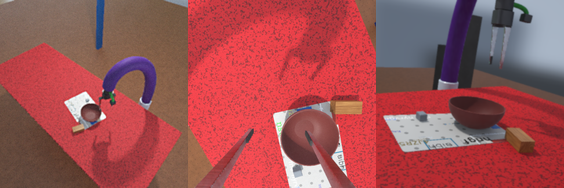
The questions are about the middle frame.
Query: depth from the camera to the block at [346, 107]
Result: 28.6cm.
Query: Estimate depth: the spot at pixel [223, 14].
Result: 28.0cm.
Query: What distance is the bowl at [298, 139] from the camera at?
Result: 31.3cm.
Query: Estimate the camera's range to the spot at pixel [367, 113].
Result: 32.3cm.
